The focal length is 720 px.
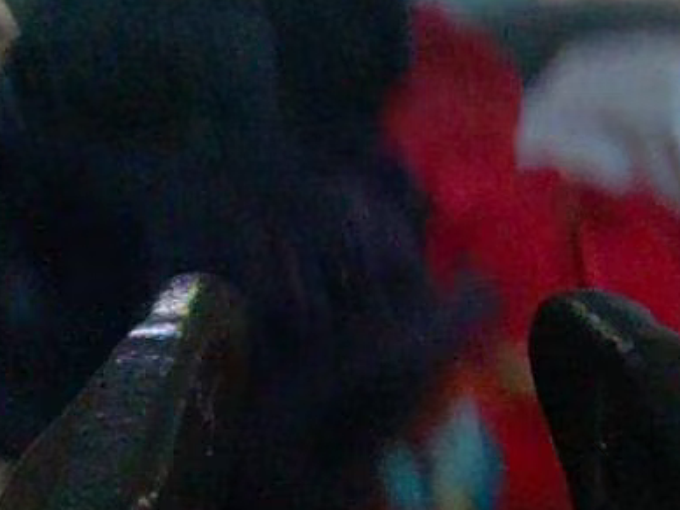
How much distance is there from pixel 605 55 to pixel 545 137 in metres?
0.05

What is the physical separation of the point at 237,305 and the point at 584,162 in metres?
0.23

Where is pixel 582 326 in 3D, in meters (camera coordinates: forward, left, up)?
(0.087, -0.030, -0.009)

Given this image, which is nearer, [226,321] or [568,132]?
[226,321]

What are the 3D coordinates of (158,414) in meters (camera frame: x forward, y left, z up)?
(0.065, 0.017, -0.015)

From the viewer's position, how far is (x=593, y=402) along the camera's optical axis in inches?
3.25

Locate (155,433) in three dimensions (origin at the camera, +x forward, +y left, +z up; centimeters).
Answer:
(6.3, 1.7, -1.6)

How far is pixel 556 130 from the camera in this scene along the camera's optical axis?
312 millimetres

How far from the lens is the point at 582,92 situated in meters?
0.32

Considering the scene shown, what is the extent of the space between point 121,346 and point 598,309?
56 mm

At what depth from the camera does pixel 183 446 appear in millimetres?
65

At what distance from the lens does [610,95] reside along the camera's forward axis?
0.31 meters

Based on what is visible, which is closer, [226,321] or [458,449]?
[226,321]

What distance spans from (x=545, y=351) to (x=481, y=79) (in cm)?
26.0

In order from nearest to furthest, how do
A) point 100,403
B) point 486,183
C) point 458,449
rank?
point 100,403 < point 458,449 < point 486,183

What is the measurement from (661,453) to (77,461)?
0.05 m

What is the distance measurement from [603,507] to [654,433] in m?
0.02

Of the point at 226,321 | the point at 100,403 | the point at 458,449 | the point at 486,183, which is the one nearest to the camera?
the point at 100,403

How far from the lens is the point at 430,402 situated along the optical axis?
160mm

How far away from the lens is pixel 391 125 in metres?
0.30

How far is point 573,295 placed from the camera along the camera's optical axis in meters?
0.09

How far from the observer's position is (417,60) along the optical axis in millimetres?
329

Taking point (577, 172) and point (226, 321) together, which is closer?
point (226, 321)
